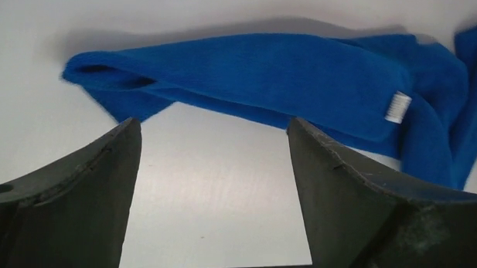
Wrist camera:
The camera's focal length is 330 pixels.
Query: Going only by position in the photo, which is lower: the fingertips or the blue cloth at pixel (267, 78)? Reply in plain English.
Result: In the photo, the fingertips appear lower than the blue cloth at pixel (267, 78).
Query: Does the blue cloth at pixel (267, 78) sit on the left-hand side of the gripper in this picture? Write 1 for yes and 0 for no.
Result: 0
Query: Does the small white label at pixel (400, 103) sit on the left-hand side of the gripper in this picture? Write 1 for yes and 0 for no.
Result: 0
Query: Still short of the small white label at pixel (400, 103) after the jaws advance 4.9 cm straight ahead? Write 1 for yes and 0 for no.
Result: 1
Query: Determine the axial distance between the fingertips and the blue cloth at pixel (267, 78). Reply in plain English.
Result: Only counting the approach direction, the blue cloth at pixel (267, 78) is forward of the fingertip plane by 0.095 m.
